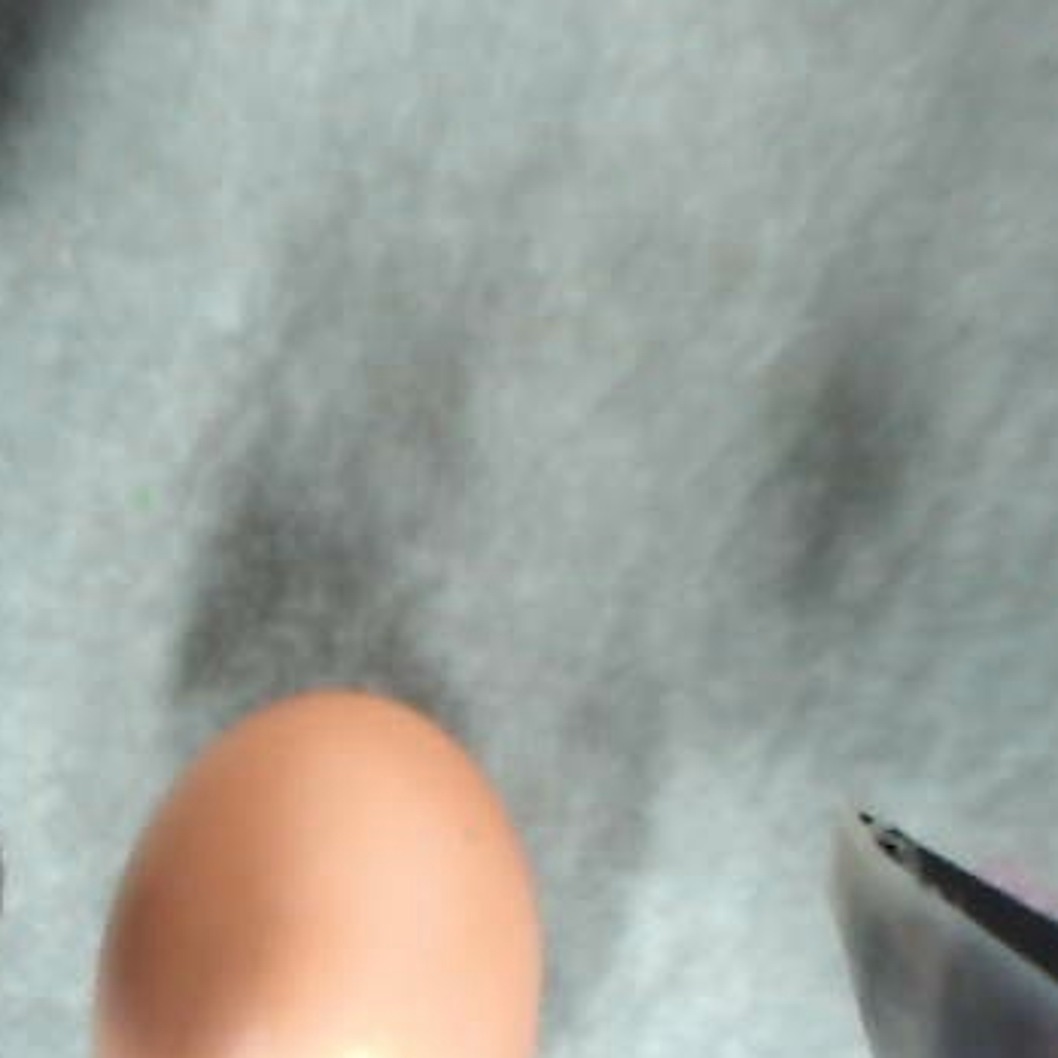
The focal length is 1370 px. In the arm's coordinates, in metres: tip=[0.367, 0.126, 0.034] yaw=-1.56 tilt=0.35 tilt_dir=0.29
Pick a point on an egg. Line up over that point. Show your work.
Egg: at (320, 995)
Spot straight below the gripper: (439, 844)
Offset right in the picture ≈ -0.009 m
Offset up in the picture ≈ -0.010 m
Picture right, in the arm's axes = (cos(yaw), sin(yaw)) = (cos(-1.56), sin(-1.56)) = (0.011, -1.000)
Picture up, in the arm's axes = (-sin(yaw), cos(yaw)) = (1.000, 0.011)
Move = offset right × picture right + offset up × picture up = -0.009 × (0.011, -1.000) + (-0.010) × (1.000, 0.011) = (-0.010, 0.009) m
Goal = tip + move = (0.367, 0.126) + (-0.010, 0.009) = (0.357, 0.135) m
Distance to move = √((-0.010)² + 0.009²) = 0.013 m
Lined up to begin with (within 0.02 m)? 0.013 < 0.02, so yes
